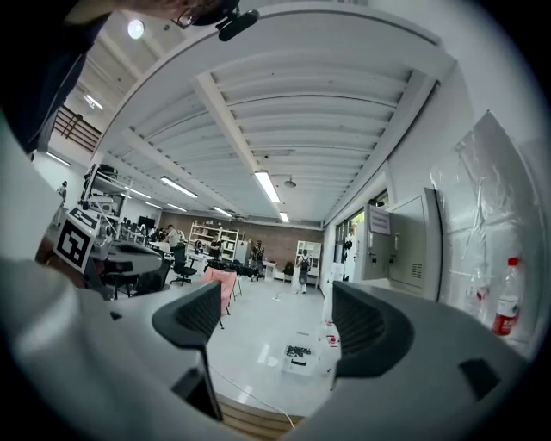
Prompt: Find which of pixel column 351, row 254 and pixel column 316, row 296 lies farther from the camera.
Response: pixel column 316, row 296

Prompt: For this image, determine the depth of pixel column 383, row 180. Use cm. Just the number.
Response: 149

Prompt: How far off is pixel column 349, row 185 from whoever took this picture in cm? Just the number.
Response: 243

